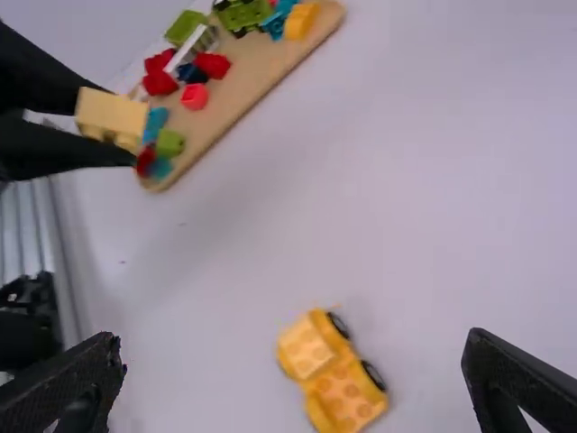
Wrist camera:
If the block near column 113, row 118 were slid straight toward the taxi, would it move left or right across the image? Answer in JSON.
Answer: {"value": "right"}
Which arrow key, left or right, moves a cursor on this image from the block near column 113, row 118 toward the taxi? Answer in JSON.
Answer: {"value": "right"}
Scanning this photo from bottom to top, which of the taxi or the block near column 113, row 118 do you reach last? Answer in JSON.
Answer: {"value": "the block"}
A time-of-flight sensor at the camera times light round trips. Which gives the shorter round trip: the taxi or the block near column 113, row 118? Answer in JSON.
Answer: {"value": "the block"}
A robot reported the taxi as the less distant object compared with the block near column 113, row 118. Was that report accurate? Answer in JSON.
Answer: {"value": "no"}
